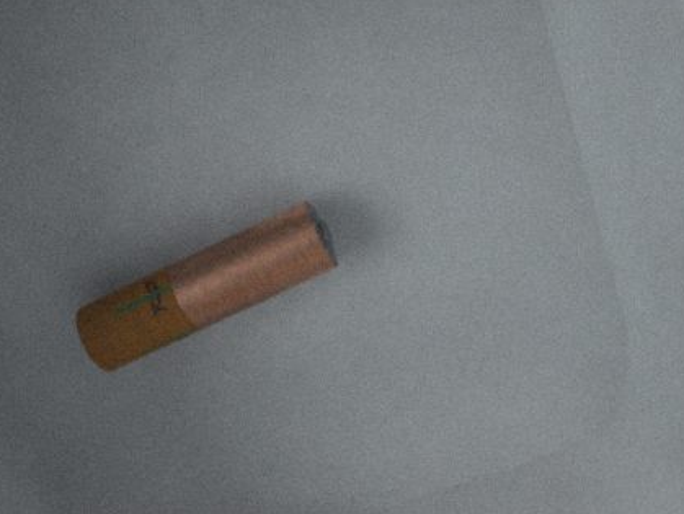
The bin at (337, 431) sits 0.240 m from the camera.
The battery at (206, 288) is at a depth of 0.202 m.
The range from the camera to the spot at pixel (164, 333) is 0.206 m.
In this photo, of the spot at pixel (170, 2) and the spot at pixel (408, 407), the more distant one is the spot at pixel (408, 407).
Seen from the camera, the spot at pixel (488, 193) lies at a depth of 0.216 m.
